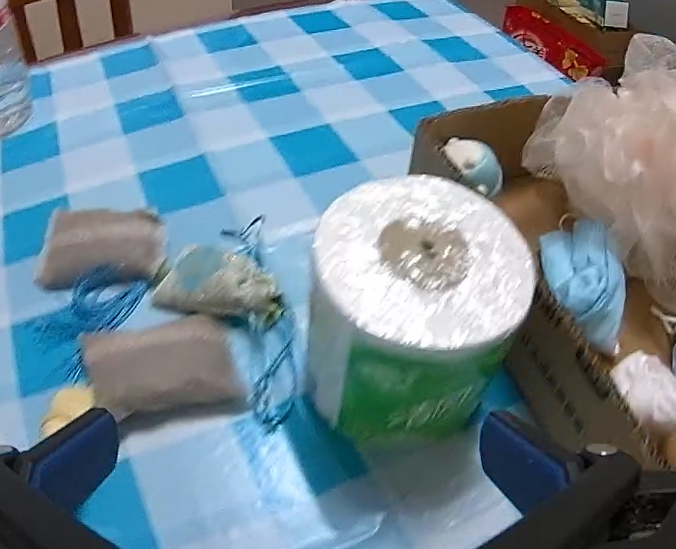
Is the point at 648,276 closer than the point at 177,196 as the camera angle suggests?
Yes

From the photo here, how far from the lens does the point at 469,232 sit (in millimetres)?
256

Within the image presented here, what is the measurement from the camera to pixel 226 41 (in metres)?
0.58

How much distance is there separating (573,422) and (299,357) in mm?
155

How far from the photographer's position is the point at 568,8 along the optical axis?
1801 mm

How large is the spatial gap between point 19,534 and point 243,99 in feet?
1.55

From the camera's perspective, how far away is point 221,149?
1.464 ft

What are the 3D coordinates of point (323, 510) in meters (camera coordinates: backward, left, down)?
(-0.265, 0.006, 0.116)

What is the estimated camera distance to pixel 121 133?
0.46 meters

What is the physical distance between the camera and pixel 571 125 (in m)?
0.33

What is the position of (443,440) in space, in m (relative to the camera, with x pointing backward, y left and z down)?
(-0.293, -0.057, 0.088)

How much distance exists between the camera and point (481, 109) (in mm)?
361

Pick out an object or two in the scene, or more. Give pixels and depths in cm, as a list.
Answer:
- tasselled sachet [214, 282]: 32.7 cm
- cardboard box [575, 378]: 25.7 cm
- toilet paper roll [418, 302]: 22.8 cm

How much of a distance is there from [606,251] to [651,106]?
101mm

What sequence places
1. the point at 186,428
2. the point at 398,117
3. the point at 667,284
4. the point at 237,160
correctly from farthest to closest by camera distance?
the point at 398,117 > the point at 237,160 > the point at 667,284 > the point at 186,428

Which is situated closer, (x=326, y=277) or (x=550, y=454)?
(x=550, y=454)

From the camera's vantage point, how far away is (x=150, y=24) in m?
1.97

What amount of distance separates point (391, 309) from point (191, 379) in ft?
0.41
